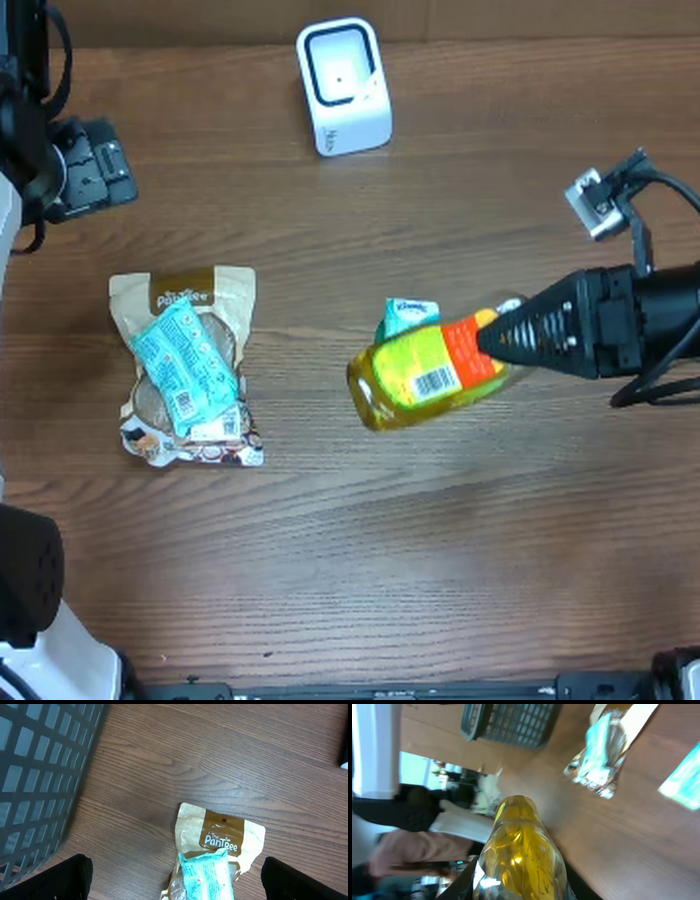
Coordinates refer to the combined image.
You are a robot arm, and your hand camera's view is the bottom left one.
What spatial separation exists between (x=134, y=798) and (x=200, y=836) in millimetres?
136

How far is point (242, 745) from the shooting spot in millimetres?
315

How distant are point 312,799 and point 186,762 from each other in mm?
236

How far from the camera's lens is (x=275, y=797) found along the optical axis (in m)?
0.32

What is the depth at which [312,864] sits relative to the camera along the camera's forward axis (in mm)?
316

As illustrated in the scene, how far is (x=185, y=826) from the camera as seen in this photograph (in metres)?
0.29

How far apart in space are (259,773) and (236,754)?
0.05 meters

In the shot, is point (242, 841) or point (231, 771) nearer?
point (242, 841)

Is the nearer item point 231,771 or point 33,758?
point 33,758

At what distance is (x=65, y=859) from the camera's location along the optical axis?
333 millimetres

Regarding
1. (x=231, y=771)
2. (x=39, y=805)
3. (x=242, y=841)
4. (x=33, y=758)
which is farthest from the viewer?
(x=231, y=771)

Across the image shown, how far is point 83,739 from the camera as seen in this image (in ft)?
0.84

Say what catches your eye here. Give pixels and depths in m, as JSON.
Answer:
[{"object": "brown snack bag", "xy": [223, 837], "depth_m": 0.282}]

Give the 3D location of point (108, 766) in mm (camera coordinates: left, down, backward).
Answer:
(121, -67, -325)

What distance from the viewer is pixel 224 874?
261mm

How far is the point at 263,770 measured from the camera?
315mm

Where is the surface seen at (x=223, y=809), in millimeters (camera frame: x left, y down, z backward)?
(-88, 12, -319)

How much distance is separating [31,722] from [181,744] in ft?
0.72
